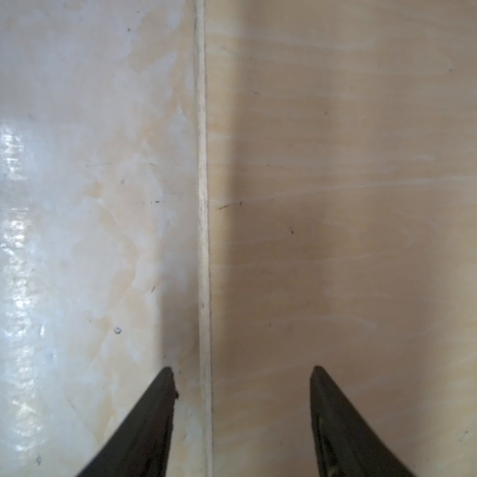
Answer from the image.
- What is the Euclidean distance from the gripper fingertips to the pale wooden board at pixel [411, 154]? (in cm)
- 14.6 centimetres
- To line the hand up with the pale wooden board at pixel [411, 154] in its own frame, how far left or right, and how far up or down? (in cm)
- right by 9.7 centimetres, up by 5.8 centimetres
